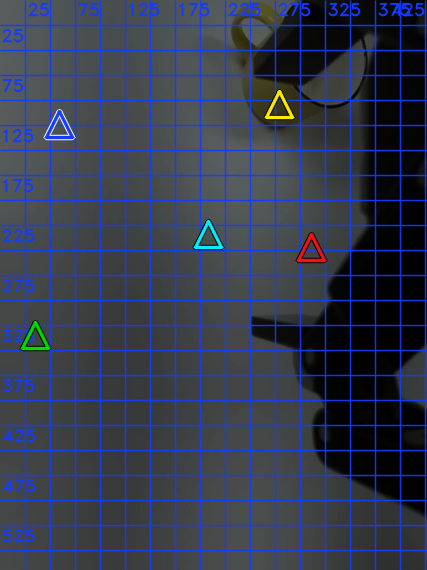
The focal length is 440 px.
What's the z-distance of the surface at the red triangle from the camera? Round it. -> approx. 19 inches
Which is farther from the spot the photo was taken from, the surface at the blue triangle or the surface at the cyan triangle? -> the surface at the cyan triangle
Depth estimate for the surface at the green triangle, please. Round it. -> approx. 15 inches
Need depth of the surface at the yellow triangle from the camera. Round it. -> approx. 16 inches
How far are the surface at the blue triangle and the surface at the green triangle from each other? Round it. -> approx. 7 inches
